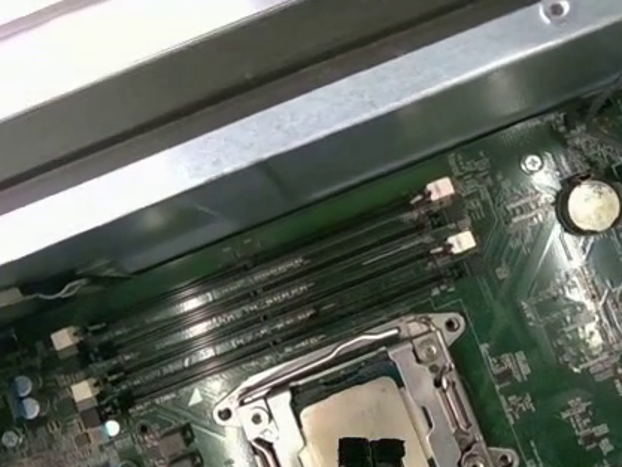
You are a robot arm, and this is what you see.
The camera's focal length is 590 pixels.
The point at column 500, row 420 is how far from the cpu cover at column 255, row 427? 9.4cm
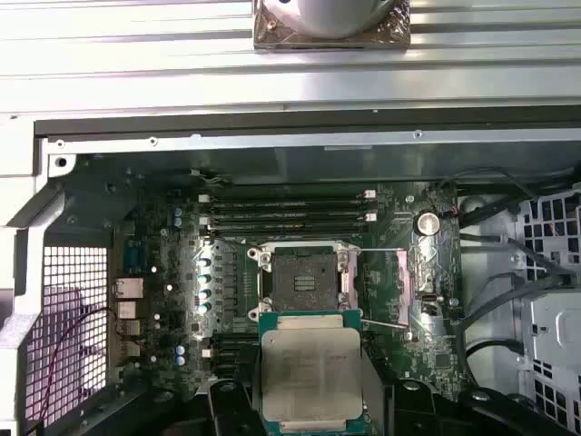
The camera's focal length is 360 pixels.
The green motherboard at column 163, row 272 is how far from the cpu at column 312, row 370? 21.7cm
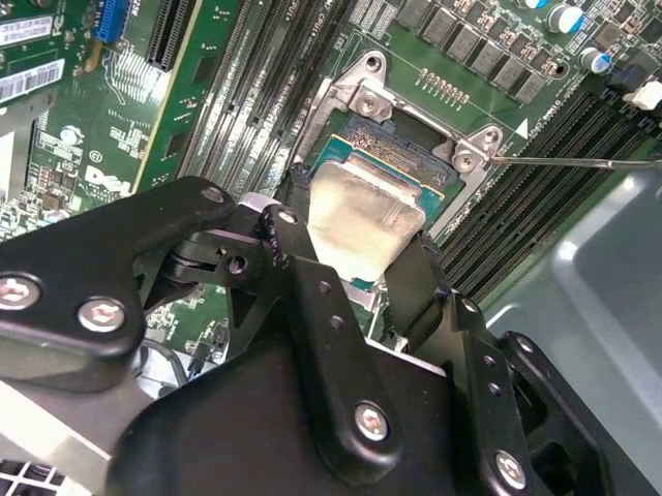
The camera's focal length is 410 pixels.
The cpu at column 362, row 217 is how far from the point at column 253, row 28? 7.6cm
